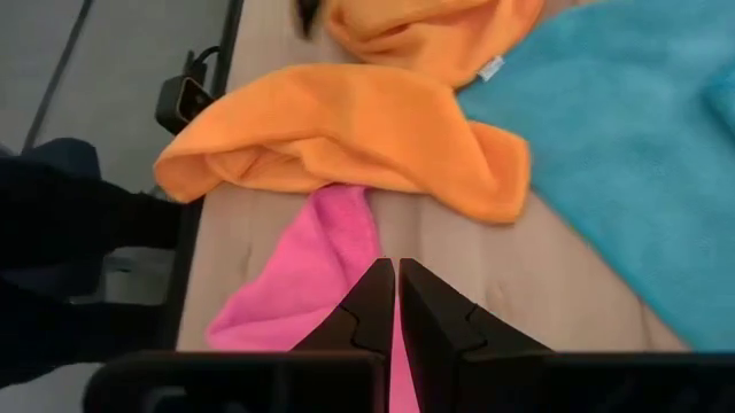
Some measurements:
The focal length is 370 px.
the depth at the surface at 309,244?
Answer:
About 29.2 cm
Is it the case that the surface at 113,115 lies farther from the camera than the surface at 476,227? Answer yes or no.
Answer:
Yes
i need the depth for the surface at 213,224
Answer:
About 32.6 cm
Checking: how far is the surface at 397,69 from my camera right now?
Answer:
About 26.6 cm
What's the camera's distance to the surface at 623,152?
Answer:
About 25.4 cm
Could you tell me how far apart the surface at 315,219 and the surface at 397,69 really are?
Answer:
About 12.9 cm
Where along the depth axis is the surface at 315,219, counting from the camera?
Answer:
About 29.4 cm
